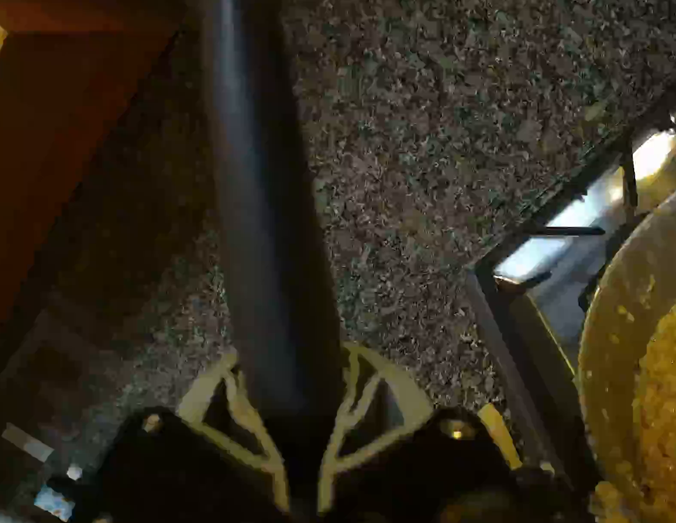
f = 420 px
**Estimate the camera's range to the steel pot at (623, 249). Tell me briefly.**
Roughly 22.0 cm from the viewpoint.

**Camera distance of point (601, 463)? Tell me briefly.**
16.5 cm.

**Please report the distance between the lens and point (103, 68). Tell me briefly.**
32.4 cm or so.

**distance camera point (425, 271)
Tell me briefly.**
That's 57.9 cm.

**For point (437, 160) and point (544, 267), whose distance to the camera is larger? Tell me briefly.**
The farther one is point (437, 160).

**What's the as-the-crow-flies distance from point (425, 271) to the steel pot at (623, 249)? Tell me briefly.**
Just about 36.1 cm.

